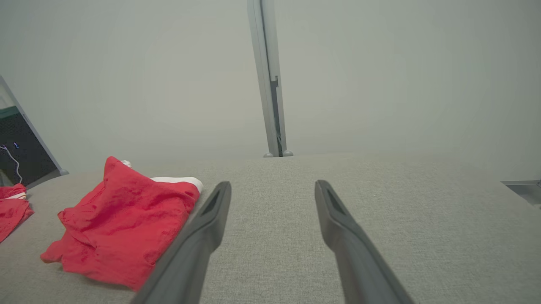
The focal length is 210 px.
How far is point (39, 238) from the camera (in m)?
0.31
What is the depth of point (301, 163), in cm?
42.9
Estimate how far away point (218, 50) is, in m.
0.63
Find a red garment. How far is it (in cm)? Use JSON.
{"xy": [124, 222], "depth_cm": 25.9}
